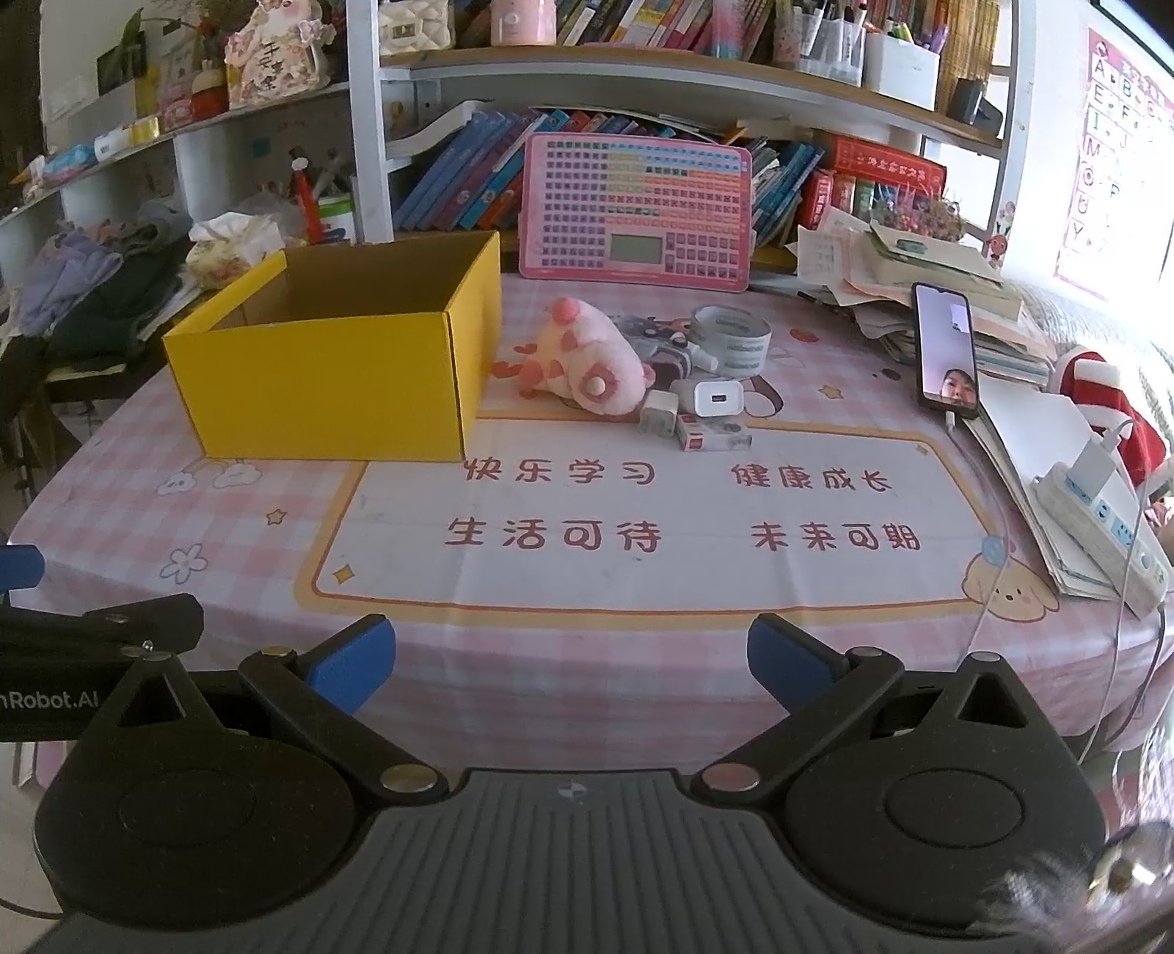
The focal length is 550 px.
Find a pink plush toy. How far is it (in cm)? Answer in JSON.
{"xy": [584, 360], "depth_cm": 41.3}
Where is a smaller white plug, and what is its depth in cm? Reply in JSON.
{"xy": [659, 412], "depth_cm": 41.6}
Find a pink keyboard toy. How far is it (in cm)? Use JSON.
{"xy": [635, 213], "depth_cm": 67.1}
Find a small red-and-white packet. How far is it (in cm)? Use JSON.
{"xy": [714, 434], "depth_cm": 40.9}
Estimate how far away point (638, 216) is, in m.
0.673
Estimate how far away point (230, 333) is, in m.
0.323
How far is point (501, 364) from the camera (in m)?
0.514
